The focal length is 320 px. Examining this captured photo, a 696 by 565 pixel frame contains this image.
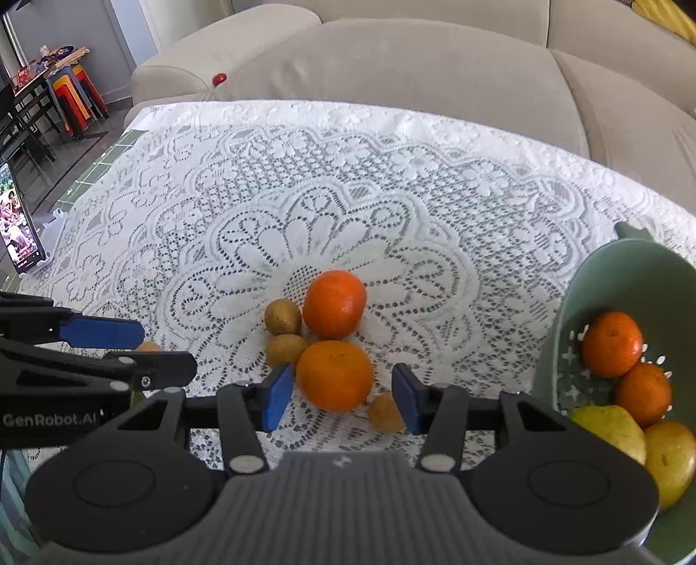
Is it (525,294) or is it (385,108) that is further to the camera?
(385,108)

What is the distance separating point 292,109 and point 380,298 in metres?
0.330

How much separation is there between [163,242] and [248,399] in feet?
0.860

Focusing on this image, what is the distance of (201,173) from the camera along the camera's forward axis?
0.350 meters

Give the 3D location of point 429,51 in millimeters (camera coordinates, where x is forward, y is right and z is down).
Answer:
(495, 172, -474)

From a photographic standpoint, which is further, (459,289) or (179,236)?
(179,236)

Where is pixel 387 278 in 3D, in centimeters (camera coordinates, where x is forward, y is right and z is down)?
(24.1, 3.3, -1.0)

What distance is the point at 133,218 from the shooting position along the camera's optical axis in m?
0.326

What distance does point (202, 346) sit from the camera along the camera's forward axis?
0.230 metres

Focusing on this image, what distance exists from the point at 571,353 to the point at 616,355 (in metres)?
0.039

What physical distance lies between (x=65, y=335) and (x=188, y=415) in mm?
116

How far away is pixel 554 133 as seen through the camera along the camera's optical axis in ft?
1.165

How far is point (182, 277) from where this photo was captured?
26.6 cm

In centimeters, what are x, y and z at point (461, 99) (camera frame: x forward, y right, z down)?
(39.3, 17.4, -28.2)

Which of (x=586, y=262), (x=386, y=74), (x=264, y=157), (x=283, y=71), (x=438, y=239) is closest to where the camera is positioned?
(x=586, y=262)

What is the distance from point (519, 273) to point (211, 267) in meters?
0.257

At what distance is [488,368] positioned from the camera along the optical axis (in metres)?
0.197

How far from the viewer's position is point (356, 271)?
24.8 centimetres

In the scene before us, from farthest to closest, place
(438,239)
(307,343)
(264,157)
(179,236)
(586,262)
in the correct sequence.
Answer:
(264,157) → (179,236) → (438,239) → (307,343) → (586,262)

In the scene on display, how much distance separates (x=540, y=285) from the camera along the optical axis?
22.3 centimetres

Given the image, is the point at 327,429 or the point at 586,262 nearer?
the point at 586,262

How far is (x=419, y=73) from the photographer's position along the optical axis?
441 millimetres

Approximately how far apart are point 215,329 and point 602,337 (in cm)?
27.5
